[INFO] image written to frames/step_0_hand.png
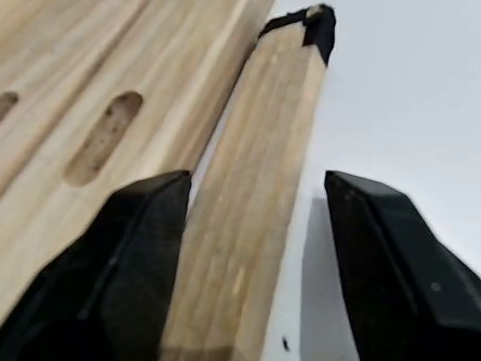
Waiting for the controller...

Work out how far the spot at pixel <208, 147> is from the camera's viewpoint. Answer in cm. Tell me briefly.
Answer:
Close to 12.0 cm.
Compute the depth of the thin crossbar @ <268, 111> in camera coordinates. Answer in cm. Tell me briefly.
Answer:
Roughly 10.6 cm.
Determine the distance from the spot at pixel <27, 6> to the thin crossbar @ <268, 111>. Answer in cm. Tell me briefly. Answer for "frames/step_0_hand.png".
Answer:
About 11.4 cm apart.
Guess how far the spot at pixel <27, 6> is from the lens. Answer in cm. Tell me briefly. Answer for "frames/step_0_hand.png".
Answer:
13.7 cm.
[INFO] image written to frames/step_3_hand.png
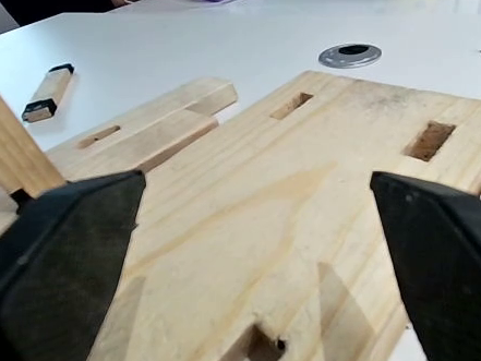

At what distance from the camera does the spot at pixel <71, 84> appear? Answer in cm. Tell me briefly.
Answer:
Maybe 38.9 cm.
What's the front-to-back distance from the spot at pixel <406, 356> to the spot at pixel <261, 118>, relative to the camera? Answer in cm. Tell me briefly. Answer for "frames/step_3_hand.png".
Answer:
Something like 9.5 cm.
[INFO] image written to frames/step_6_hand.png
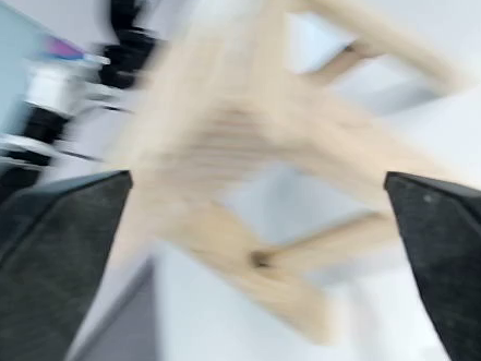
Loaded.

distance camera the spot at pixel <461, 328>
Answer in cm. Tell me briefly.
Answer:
The camera is 6.9 cm from the spot at pixel <461, 328>.
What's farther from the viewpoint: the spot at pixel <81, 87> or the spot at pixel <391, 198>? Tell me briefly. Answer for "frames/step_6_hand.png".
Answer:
The spot at pixel <81, 87> sits farther back.
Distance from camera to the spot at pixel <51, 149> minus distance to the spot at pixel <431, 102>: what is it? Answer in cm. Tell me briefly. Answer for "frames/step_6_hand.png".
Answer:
by 12.1 cm
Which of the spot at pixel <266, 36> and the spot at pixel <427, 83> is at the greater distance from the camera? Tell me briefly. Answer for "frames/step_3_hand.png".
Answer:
I'd go with the spot at pixel <266, 36>.
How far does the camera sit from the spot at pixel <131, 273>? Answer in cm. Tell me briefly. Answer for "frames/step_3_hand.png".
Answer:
Depth: 13.0 cm.
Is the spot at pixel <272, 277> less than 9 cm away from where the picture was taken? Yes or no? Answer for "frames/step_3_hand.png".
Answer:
No.
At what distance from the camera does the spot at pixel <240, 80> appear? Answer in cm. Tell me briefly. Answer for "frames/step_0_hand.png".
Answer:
I'd estimate 11.9 cm.
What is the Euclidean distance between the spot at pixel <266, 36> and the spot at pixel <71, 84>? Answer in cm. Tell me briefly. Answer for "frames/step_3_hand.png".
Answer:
Somewhere around 24.3 cm.
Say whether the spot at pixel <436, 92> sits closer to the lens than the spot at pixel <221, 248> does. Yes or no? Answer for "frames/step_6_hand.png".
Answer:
No.
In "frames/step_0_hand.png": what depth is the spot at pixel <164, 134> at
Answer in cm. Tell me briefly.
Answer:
9.8 cm from the camera.
